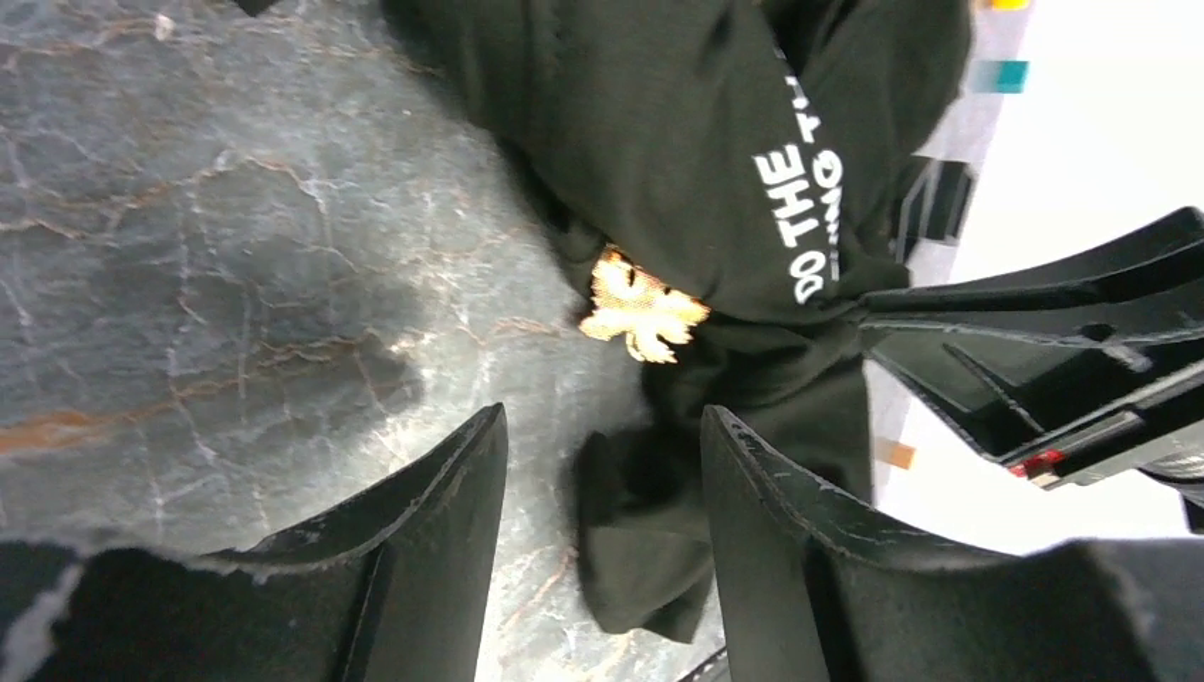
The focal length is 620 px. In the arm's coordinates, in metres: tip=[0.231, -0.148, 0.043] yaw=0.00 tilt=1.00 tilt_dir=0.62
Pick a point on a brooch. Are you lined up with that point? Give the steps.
Brooch: pixel (643, 304)
Spot straight below the gripper: (502, 381)
Gap right in the image: about 0.048 m
Gap up in the image: about 0.012 m
Image right, in the arm's axes = (cos(yaw), sin(yaw)) = (cos(0.00), sin(0.00)) = (1.000, 0.000)
Image up, in the arm's axes = (-sin(yaw), cos(yaw)) = (0.000, 1.000)
Move = gap right * image right + gap up * image up = 0.048 * (1.000, 0.000) + 0.012 * (0.000, 1.000) = (0.048, 0.012) m
Target = tip + move = (0.231, -0.148) + (0.048, 0.012) = (0.279, -0.136) m
Length of the move = sqrt(0.048^2 + 0.012^2) = 0.049 m
Lined up (within 0.02 m)? 0.049 >= 0.02, so no
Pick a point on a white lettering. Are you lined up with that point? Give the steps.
White lettering: pixel (801, 225)
Spot straight below the gripper: (502, 381)
Gap right in the image: about 0.085 m
Gap up in the image: about 0.035 m
Image right, in the arm's axes = (cos(yaw), sin(yaw)) = (cos(0.00), sin(0.00)) = (1.000, 0.000)
Image up, in the arm's axes = (-sin(yaw), cos(yaw)) = (0.000, 1.000)
Move = gap right * image right + gap up * image up = 0.085 * (1.000, 0.000) + 0.035 * (0.000, 1.000) = (0.085, 0.035) m
Target = tip + move = (0.231, -0.148) + (0.085, 0.035) = (0.316, -0.113) m
Length of the move = sqrt(0.085^2 + 0.035^2) = 0.092 m
Lined up (within 0.02 m)? 0.092 >= 0.02, so no
